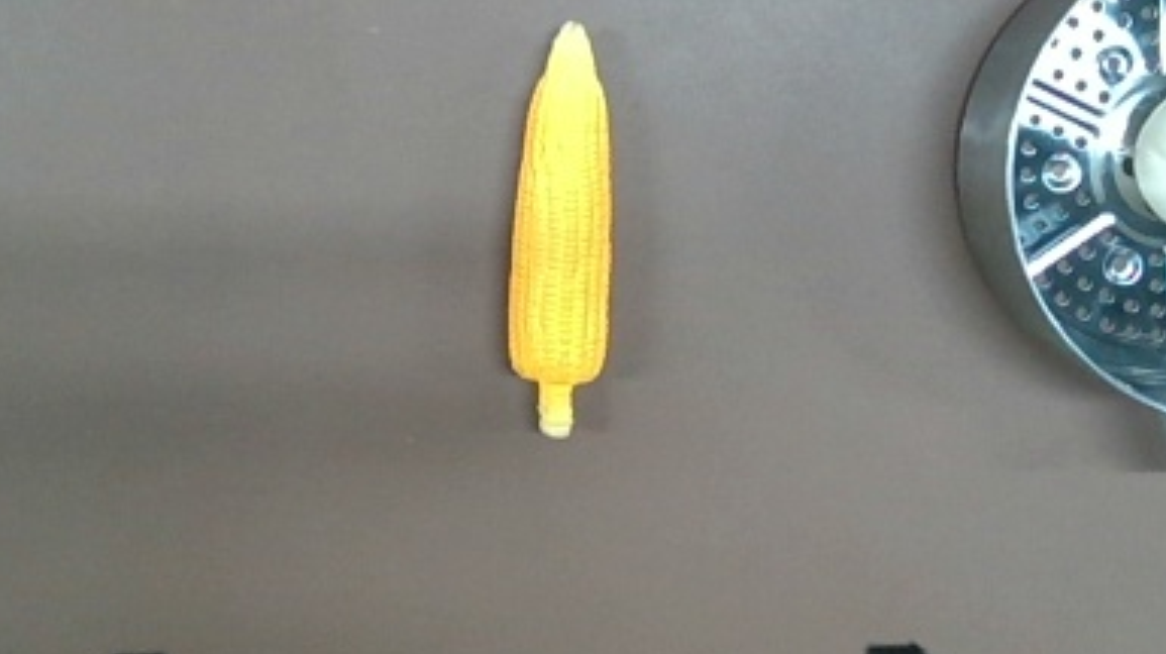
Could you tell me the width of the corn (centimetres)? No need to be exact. 5 cm
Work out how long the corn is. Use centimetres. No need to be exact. 20 cm
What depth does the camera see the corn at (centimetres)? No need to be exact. 57 cm
